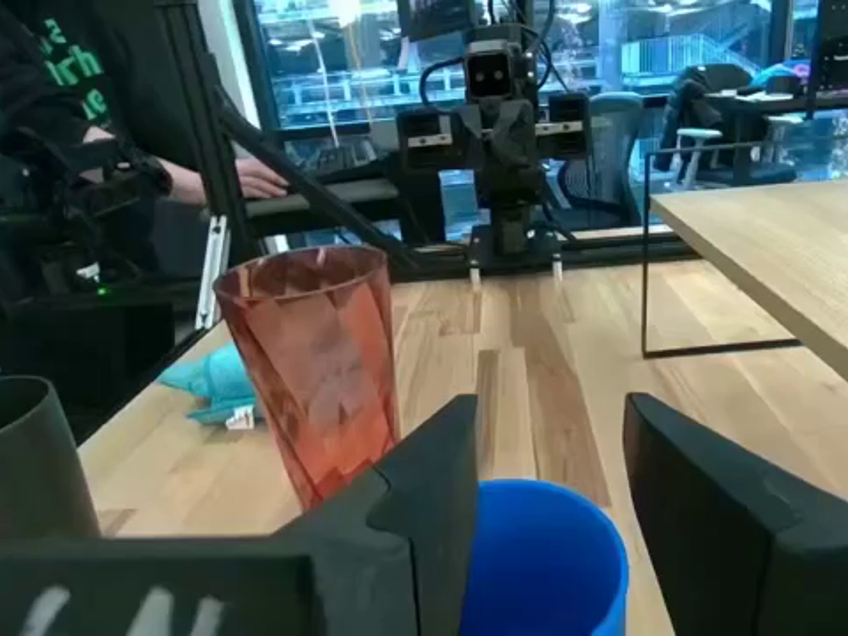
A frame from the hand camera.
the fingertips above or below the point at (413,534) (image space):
Above.
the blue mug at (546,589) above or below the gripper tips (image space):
Below.
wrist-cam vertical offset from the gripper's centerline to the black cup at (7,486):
Down 8.8 centimetres.
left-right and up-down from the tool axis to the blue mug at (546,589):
Right 0.7 centimetres and down 13.5 centimetres.
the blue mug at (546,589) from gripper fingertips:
16.2 centimetres.
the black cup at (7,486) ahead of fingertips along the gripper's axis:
9.6 centimetres.
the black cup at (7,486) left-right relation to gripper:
Left.
